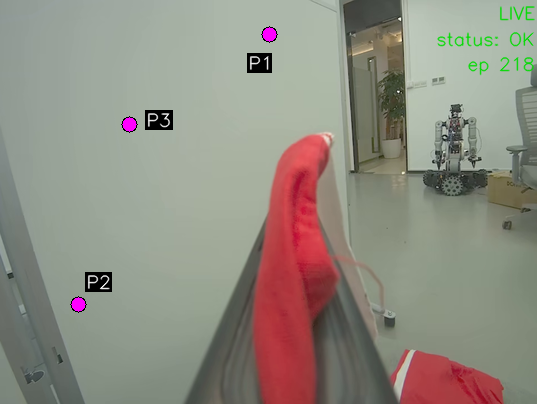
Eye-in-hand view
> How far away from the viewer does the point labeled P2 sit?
About 517 mm.
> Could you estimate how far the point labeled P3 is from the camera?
About 558 mm.
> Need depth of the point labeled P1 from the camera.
About 794 mm.
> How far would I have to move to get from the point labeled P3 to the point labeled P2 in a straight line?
About 357 mm.
